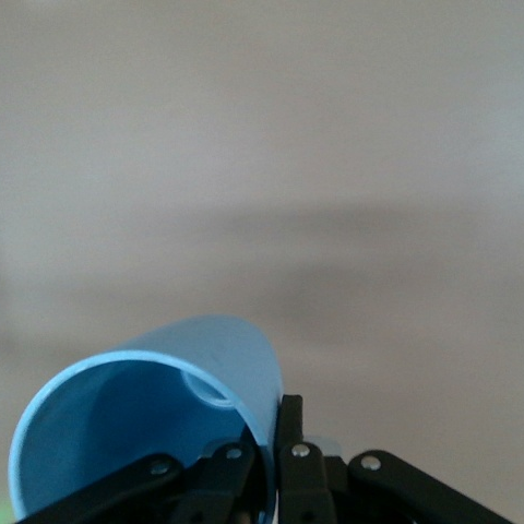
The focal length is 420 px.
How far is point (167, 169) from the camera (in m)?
0.47
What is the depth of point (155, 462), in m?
0.11
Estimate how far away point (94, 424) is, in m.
0.16
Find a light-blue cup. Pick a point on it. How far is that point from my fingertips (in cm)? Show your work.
Where the fingertips would meet: at (277, 417), depth ≈ 16.4 cm
Light-blue cup: at (179, 390), depth ≈ 21.0 cm
Ahead = object depth − fingertip depth = 21.0 − 16.4 = 4.6 cm
Right of the fingertips ≈ -5.2 cm
Down from the fingertips ≈ 0.3 cm
Total distance = √(ahead² + right² + down²) = √(4.6² + (-5.2)² + 0.3²) = 6.9 cm
